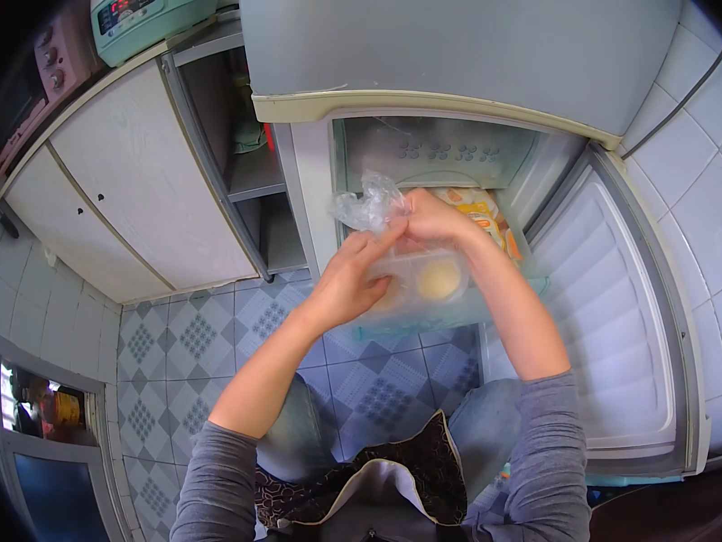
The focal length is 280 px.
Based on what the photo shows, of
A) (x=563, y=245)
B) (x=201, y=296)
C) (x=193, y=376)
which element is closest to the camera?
(x=563, y=245)

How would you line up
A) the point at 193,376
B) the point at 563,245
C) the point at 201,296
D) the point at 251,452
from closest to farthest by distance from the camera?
the point at 251,452
the point at 563,245
the point at 193,376
the point at 201,296

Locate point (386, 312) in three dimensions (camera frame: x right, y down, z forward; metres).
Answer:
(0.034, 0.056, 0.377)

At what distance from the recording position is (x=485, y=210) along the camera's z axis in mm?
517

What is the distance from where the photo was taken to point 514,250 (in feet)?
1.56

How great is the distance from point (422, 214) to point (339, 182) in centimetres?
19.6

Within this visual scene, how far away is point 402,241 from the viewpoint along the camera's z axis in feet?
1.17

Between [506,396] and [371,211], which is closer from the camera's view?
[371,211]

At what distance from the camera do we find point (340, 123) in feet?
1.19

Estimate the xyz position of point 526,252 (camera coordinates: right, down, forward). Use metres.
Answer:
(0.331, -0.042, 0.488)

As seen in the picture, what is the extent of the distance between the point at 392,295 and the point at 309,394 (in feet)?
0.68

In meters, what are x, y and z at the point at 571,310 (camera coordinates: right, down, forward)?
(0.345, 0.058, 0.355)

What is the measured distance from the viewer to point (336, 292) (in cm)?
31.0

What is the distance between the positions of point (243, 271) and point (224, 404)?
0.60m

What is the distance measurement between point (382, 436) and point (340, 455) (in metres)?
0.13

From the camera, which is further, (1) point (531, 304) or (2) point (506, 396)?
(2) point (506, 396)

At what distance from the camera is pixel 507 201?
0.53 metres

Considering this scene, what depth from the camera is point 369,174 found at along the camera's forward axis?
0.35 metres

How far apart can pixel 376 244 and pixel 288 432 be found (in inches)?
11.61

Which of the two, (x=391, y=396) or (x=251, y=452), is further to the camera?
(x=391, y=396)

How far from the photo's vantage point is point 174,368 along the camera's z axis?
741mm

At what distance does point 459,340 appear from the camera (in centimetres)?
83.4

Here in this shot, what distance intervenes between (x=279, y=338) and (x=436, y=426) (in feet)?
1.17
